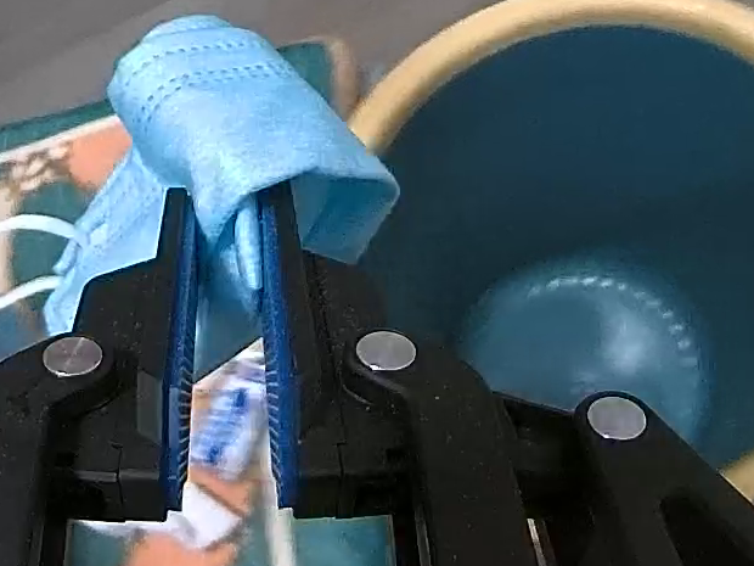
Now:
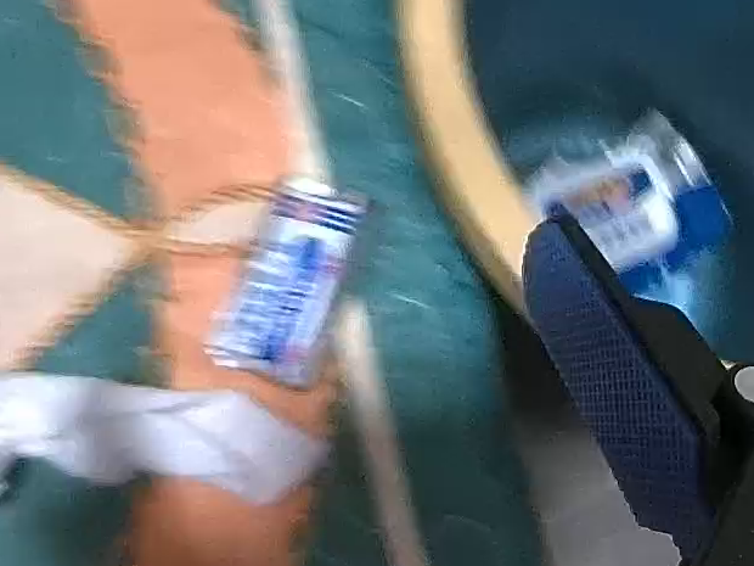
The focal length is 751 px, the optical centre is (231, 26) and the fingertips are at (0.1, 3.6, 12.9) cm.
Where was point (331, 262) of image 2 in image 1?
[254, 403]
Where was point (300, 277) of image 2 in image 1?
[235, 412]
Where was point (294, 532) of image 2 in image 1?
out of view
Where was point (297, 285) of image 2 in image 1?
[232, 417]
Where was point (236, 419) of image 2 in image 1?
[188, 499]
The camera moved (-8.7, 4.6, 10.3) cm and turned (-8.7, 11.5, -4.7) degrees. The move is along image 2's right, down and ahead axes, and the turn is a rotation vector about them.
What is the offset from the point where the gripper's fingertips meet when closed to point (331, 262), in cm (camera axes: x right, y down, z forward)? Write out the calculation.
Same point in image 1: (254, 403)
Lens distortion: noticeable, but triangulation still works here
With the camera's turn undone = (254, 403) rotated by (8.7, -11.5, 4.7) degrees = (80, 269)
Shift in x = 80 − 331 = -251 px
Pixels from centre = 80 − 231 = -151 px
Depth = (focal length × move right − pixels from centre × move ahead) ÷ shift = (751 × (-8.7) − (-151) × 10.3) ÷ (-251) = (-6533.7 − (-1555.3)) ÷ (-251) = -4978.4 ÷ (-251) = 19.8 cm
Right of the camera ≈ 2.7 cm
Down from the camera ≈ 6.5 cm
Offset = (right, down, depth) − fingertips = (2.7, 6.5, 19.8) − (0.1, 3.6, 12.9) = (2.6, 2.9, 6.9) cm
If I closed now, would that point be between the fingertips? no
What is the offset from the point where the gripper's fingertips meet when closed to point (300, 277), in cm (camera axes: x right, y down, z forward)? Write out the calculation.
Same point in image 1: (235, 412)
Lens distortion: noticeable, but triangulation still works here
With the camera's turn undone = (235, 412) rotated by (8.7, -11.5, 4.7) degrees = (61, 277)
Shift in x = 61 − 300 = -239 px
Pixels from centre = 61 − 231 = -170 px
Depth = (focal length × move right − pixels from centre × move ahead) ÷ shift = (751 × (-8.7) − (-170) × 10.3) ÷ (-239) = (-6533.7 − (-1751)) ÷ (-239) = -4782.7 ÷ (-239) = 20.0 cm
Right of the camera ≈ 1.9 cm
Down from the camera ≈ 7.0 cm
Offset = (right, down, depth) − fingertips = (1.9, 7.0, 20.0) − (0.1, 3.6, 12.9) = (1.8, 3.4, 7.1) cm
If I closed now, would that point be between the fingertips? no
